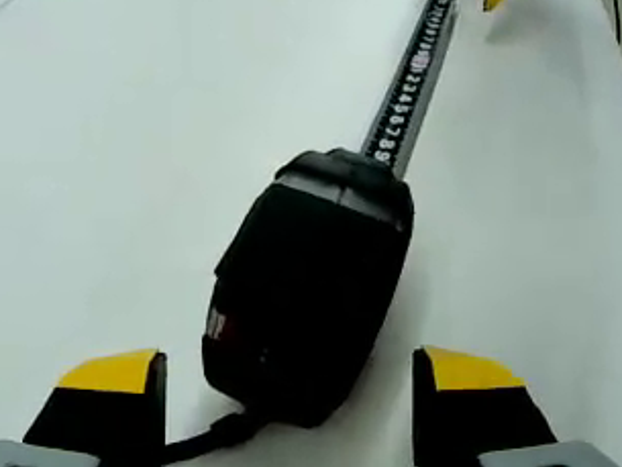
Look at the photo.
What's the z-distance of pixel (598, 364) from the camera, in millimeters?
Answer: 171mm.
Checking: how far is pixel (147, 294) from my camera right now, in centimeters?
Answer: 17.8cm.
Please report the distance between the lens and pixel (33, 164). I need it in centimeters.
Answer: 20.6cm.
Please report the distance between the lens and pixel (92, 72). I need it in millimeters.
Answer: 249mm.
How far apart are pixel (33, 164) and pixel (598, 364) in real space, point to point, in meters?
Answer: 0.315m.
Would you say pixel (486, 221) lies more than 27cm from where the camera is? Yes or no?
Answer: No.
